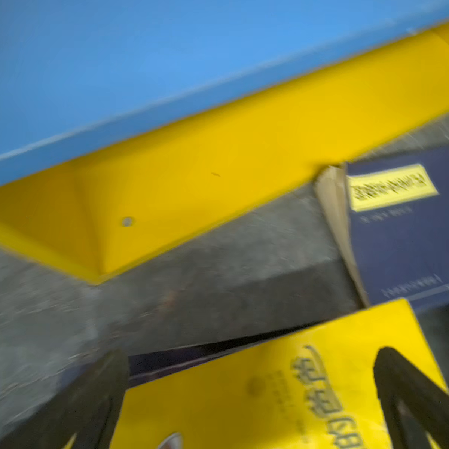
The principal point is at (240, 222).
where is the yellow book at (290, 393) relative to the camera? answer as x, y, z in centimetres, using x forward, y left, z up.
(13.6, -2.4, -8.7)
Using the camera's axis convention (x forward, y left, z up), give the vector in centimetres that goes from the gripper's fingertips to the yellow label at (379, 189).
(14.3, -12.7, 7.9)
